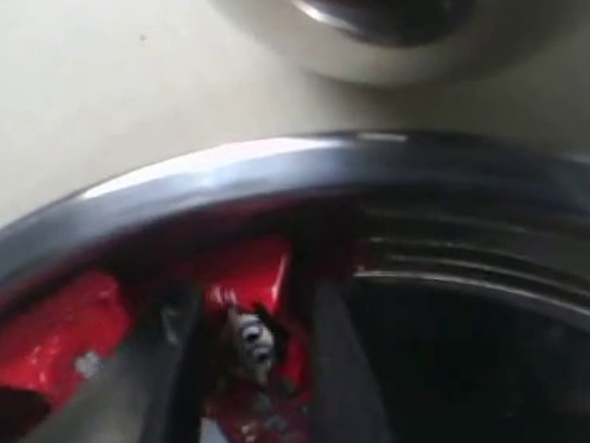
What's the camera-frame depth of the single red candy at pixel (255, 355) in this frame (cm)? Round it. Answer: 11 cm
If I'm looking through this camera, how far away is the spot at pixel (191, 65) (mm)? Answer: 145 mm
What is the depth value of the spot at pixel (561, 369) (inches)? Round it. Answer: 5 in
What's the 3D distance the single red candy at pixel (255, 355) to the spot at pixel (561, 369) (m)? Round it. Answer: 0.05 m
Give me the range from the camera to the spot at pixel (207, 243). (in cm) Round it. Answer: 12 cm
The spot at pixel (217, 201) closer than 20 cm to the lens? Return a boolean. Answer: True
